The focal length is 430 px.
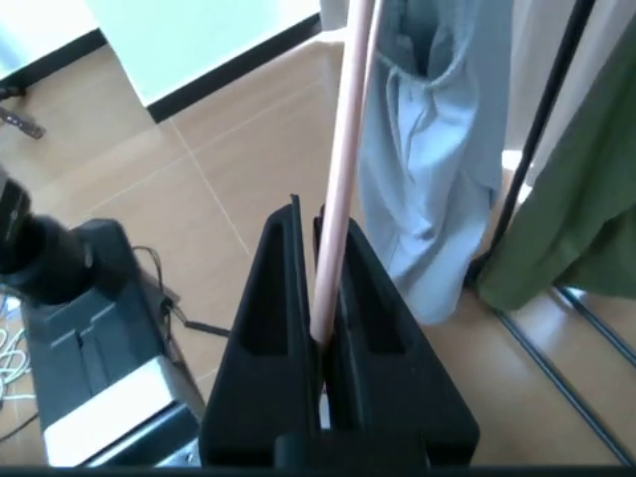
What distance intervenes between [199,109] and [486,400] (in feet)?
4.824

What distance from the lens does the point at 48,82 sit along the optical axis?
7.290 ft

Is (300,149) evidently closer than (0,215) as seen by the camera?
No

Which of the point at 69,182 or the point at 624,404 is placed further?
the point at 69,182

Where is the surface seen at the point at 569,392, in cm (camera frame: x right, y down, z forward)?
(50.4, 31.2, 90.8)

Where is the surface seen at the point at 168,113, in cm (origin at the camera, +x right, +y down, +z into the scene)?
(-65.2, -54.9, 182.4)

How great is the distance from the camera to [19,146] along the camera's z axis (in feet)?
6.557

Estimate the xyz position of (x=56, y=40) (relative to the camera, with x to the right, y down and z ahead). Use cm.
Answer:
(-143.3, -108.9, 221.2)

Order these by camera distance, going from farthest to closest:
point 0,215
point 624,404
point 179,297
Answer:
point 179,297, point 624,404, point 0,215

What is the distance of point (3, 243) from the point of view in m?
0.372

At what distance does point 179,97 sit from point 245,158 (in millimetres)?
514

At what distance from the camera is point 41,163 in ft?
6.176

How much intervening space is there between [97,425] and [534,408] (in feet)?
2.793

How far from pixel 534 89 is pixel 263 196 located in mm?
837

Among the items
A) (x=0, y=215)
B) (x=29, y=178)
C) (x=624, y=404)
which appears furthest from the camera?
(x=29, y=178)

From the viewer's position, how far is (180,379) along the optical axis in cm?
41.0

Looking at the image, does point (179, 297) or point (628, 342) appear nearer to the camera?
point (628, 342)

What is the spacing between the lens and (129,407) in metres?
0.388

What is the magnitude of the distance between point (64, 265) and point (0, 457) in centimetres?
109.8

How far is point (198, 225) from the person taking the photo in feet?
4.790

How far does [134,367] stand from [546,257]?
1.914ft

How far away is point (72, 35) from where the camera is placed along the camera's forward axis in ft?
7.321

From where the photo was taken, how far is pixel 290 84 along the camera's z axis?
1652 millimetres
